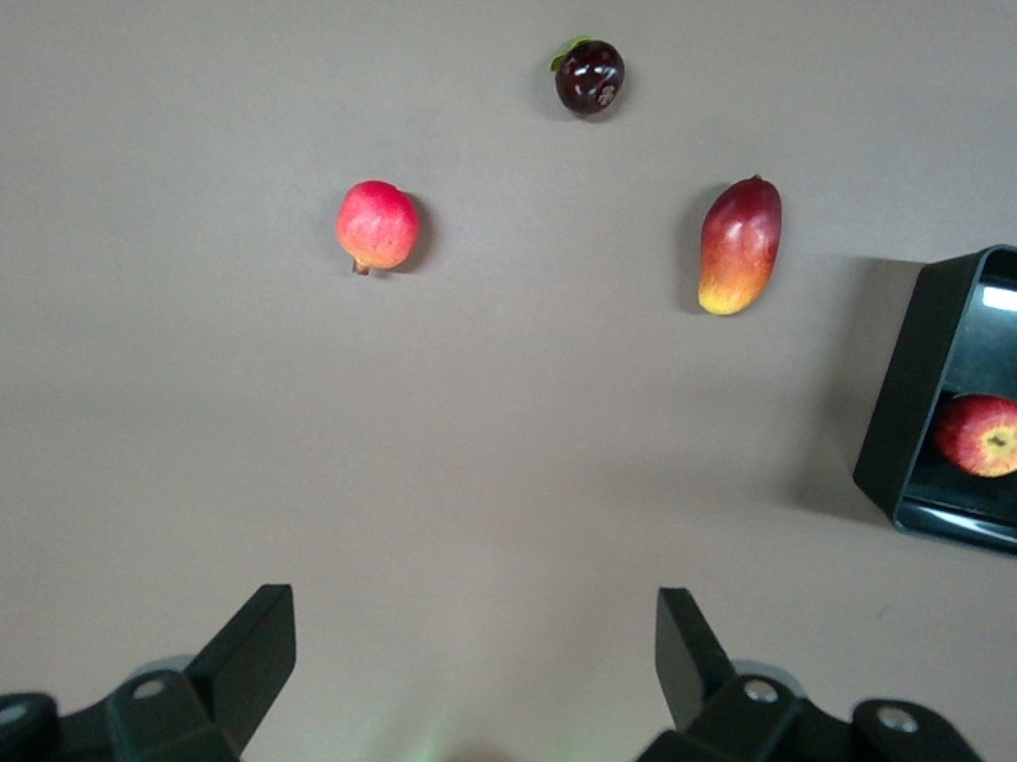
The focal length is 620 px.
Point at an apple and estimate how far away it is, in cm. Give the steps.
Position in the image: (981, 437)
Opposite edges: (974, 396), (974, 475)
Span in the image = 475 − 396 = 79 px
Actual span ≈ 7.0 cm
Depth = focal length × actual span ÷ span in the image = 620 × 7.0 ÷ 79 = 54.9 cm
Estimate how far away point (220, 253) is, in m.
0.641
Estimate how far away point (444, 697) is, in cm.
69.7
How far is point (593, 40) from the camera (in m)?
0.531
